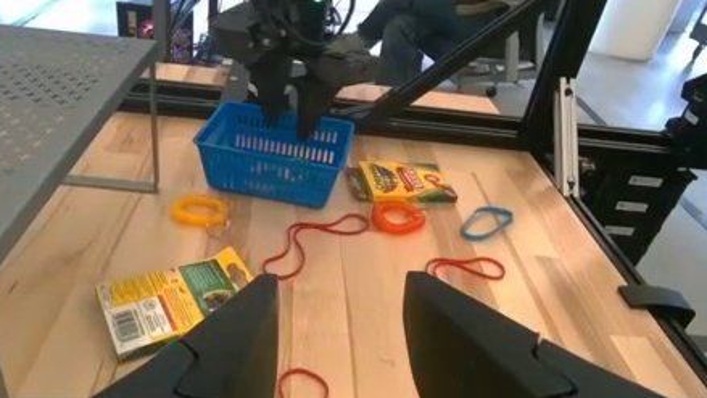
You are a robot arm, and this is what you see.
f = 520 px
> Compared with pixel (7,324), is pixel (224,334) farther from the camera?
No.
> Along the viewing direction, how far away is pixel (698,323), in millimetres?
That's 1874 millimetres.
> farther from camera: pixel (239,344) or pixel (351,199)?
Pixel (351,199) is more distant.
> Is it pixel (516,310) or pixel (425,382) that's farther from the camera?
Pixel (516,310).
